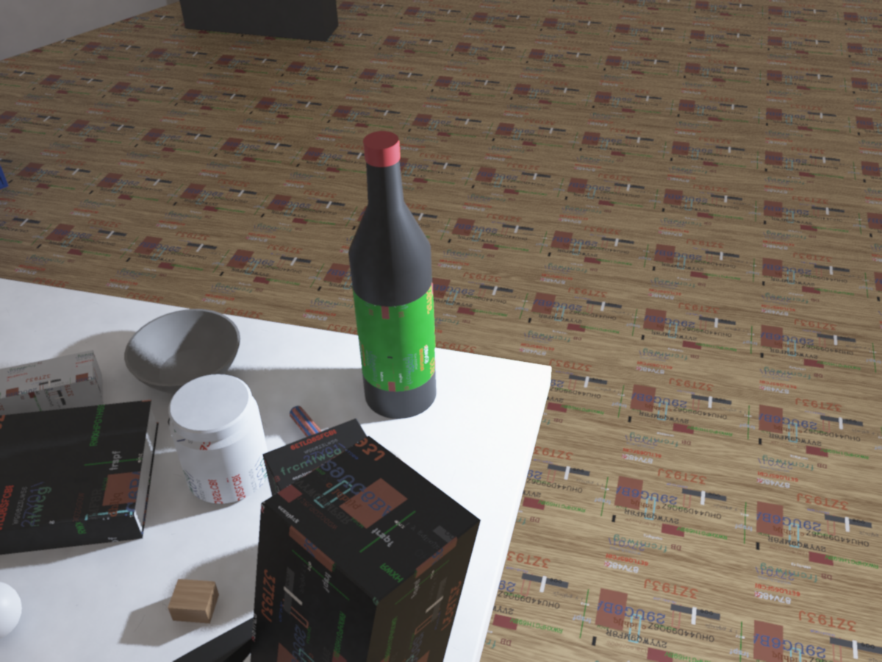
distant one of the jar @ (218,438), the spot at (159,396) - the spot at (159,396)
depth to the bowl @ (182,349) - 104.8 cm
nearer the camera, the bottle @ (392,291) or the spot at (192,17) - the bottle @ (392,291)
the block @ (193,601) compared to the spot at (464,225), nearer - the block @ (193,601)
